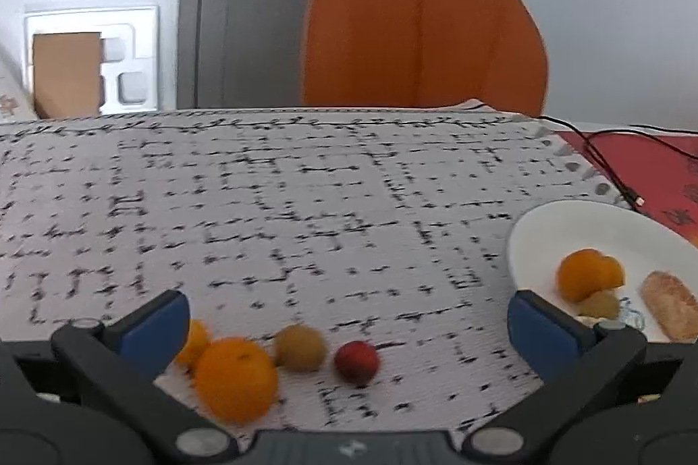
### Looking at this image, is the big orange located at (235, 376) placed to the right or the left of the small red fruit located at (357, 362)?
left

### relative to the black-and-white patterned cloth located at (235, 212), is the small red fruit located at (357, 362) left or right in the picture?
right

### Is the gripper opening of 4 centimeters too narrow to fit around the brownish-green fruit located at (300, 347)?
no

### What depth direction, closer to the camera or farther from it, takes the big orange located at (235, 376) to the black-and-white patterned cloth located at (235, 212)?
farther

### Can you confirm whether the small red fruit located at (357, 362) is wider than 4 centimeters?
no

